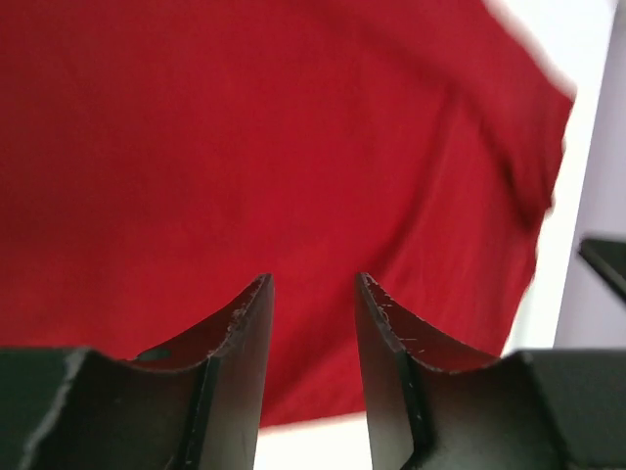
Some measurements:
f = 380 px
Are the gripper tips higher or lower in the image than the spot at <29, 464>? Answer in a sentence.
In the image, the gripper tips appear higher than the spot at <29, 464>.
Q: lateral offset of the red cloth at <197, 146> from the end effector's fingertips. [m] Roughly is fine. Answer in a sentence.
It comes to 0.06 metres left.
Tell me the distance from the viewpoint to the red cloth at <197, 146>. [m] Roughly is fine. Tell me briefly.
Roughly 0.18 metres.
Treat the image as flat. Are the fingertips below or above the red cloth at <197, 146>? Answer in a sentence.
The fingertips appear below the red cloth at <197, 146> in the image.
